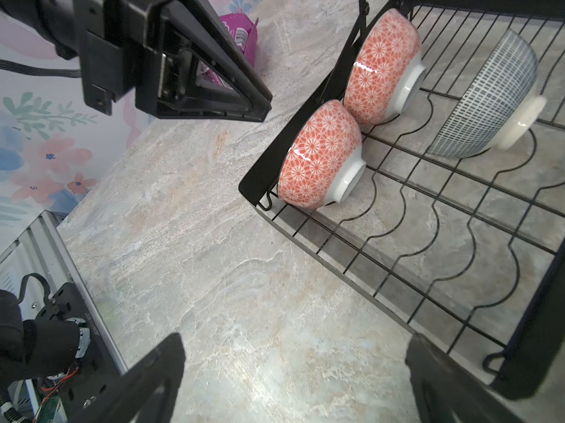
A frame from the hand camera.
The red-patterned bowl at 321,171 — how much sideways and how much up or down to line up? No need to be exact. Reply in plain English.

To center the red-patterned bowl at 321,171 on the tool axis, the gripper moves 20 millimetres right and 19 millimetres up.

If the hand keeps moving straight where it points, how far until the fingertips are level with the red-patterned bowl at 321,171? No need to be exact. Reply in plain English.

Projected onto the approach axis, the distance from the fingertips to the red-patterned bowl at 321,171 comes to 155 millimetres.

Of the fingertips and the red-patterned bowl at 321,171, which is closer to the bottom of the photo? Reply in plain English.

The fingertips are closer to the bottom edge than the red-patterned bowl at 321,171.

